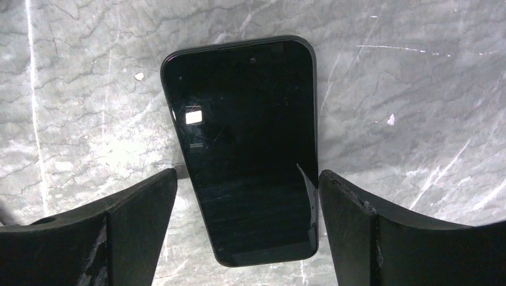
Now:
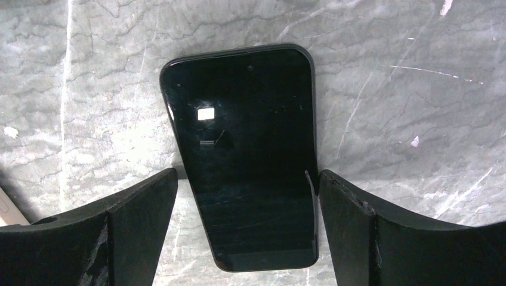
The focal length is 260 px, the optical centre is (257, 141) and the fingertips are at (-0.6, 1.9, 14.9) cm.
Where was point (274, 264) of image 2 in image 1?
[275, 257]
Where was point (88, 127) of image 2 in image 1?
[62, 133]
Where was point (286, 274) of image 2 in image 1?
[280, 265]
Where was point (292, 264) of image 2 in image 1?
[292, 257]
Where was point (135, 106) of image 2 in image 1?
[108, 109]
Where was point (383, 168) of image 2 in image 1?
[363, 150]
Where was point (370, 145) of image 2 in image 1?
[347, 127]
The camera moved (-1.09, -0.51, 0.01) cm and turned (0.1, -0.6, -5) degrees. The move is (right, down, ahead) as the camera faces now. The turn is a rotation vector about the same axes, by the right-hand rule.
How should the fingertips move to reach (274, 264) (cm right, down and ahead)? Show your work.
Same point in image 1: (275, 257)
Lens distortion: small
With the camera's turn undone = (275, 257) rotated by (-0.1, 0.6, 5) degrees = (268, 259)
Shift in x = 268 - 274 = -6 px, too small to triangulate
Depth by eye ≈ 17.8 cm
Right of the camera = (x - centre x) · depth / focal length = (274 - 257) · 17.8 / 260 = 1.2 cm
Down from the camera = (y - centre y) · depth / focal length = (264 - 141) · 17.8 / 260 = 8.4 cm
From the fingertips = (right, down, depth) - fingertips = (1.2, 8.4, 17.8) - (-0.6, 1.9, 14.9) = (1.8, 6.5, 2.9) cm
Between the fingers? no
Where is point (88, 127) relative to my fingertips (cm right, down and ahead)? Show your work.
Same point in image 1: (62, 133)
Lens distortion: small
With the camera's turn undone = (62, 133) rotated by (-0.1, 0.6, 5) degrees = (68, 117)
Shift in x = 68 - 88 = -20 px
Pixels from centre = 68 - 257 = -189 px
Depth = (focal length · move right - pixels from centre · move ahead) / shift = (260 · (-1.09) - (-189) · 0.01) / (-20) = (-283.4 - (-1.89)) / (-20) = -281.51 / (-20) = 14.1 cm
Right of the camera = (x - centre x) · depth / focal length = (88 - 257) · 14.1 / 260 = -9.2 cm
Down from the camera = (y - centre y) · depth / focal length = (127 - 141) · 14.1 / 260 = -0.8 cm
From the fingertips = (right, down, depth) - fingertips = (-9.2, -0.8, 14.1) - (-0.6, 1.9, 14.9) = (-8.6, -2.7, -0.8) cm
Between the fingers? no
